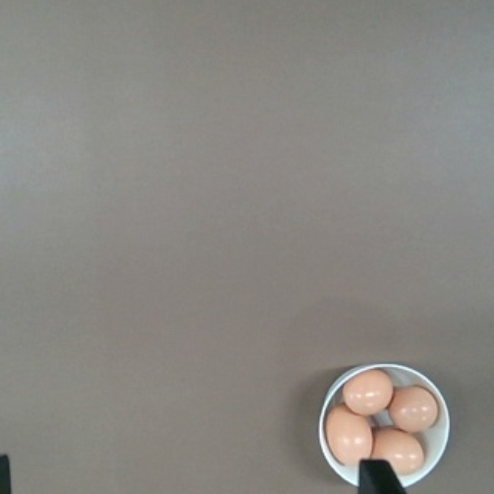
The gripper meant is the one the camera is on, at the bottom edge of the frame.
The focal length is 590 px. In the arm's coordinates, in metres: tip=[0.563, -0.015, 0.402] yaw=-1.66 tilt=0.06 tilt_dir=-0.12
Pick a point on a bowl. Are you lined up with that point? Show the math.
Bowl: pixel (384, 424)
Going straight down, the gripper lands at: (212, 296)
Error right in the picture ≈ 0.159 m
Error up in the picture ≈ -0.121 m
Picture right, in the arm's axes = (cos(yaw), sin(yaw)) = (cos(-1.66), sin(-1.66)) = (-0.089, -0.996)
Picture up, in the arm's axes = (-sin(yaw), cos(yaw)) = (0.996, -0.089)
Move = error right × picture right + error up × picture up = 0.159 × (-0.089, -0.996) + (-0.121) × (0.996, -0.089) = (-0.135, -0.148) m
Target = tip + move = (0.563, -0.015) + (-0.135, -0.148) = (0.428, -0.163) m
Length of the move = √((-0.135)² + (-0.148)²) = 0.200 m
Lined up (within 0.02 m)? 0.200 ≥ 0.02, so no
